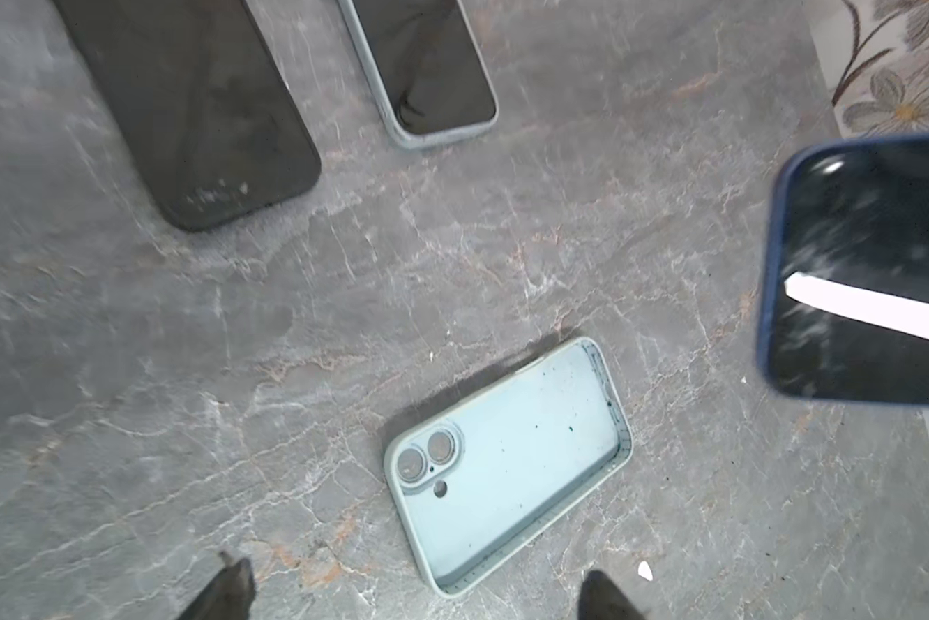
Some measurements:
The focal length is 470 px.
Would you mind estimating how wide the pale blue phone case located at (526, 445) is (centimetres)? 7.8
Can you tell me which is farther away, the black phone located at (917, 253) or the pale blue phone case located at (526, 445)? pale blue phone case
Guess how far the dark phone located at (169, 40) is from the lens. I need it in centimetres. 20.3
